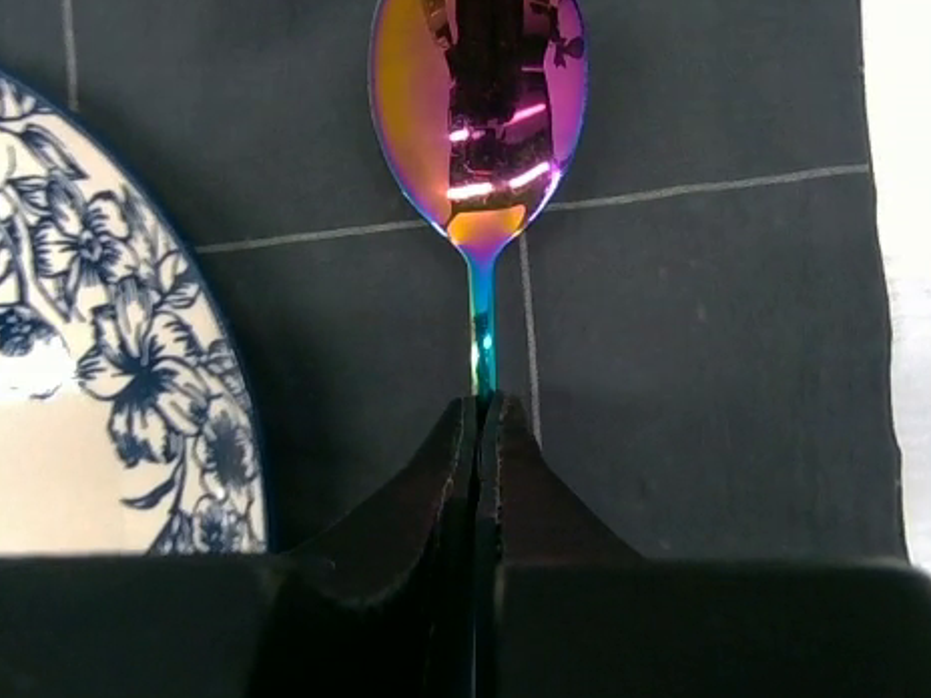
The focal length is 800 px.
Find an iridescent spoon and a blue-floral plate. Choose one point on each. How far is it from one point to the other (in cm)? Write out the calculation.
Iridescent spoon: pixel (478, 59), depth ~ 14.3 cm
Blue-floral plate: pixel (63, 410), depth ~ 16.6 cm
Difference across the image ~ 11.1 cm
Depth difference = 16.6 - 14.3 = 2.3 cm
Total distance = sqrt(difference across the image**2 + depth difference**2) = sqrt(11.1**2 + 2.3**2) = 11.3 cm
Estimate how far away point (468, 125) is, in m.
0.144
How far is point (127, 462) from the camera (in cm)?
16.5
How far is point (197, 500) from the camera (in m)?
0.159
